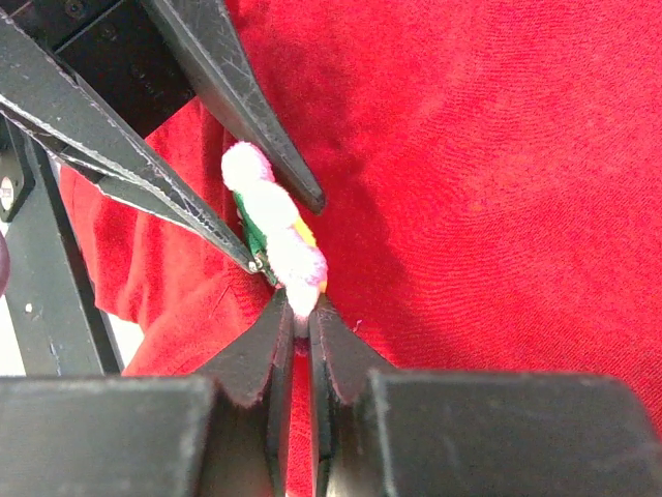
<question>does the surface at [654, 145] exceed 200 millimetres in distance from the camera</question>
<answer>no</answer>
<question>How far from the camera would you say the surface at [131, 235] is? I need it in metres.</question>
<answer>approximately 0.262 metres</answer>
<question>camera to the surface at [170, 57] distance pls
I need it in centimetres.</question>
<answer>approximately 16.6 centimetres</answer>
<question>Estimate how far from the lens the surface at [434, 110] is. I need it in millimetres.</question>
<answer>approximately 163 millimetres</answer>
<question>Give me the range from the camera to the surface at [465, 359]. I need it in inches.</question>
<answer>approximately 6.3 inches</answer>
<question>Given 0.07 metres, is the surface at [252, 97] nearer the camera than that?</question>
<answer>no</answer>
